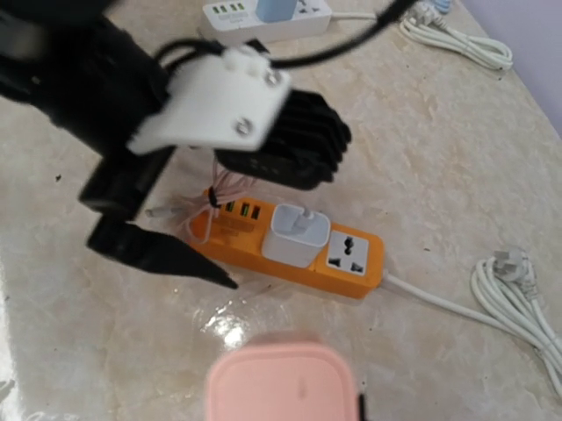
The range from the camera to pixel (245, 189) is 29.5 centimeters.
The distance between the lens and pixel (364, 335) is 36.5 centimeters.
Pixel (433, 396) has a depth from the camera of 35.1 centimeters.
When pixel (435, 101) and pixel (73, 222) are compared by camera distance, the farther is pixel (435, 101).
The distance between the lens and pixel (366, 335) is 36.5 centimeters.
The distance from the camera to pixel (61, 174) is 37.1 centimeters.
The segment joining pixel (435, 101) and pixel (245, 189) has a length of 34.3 centimeters.
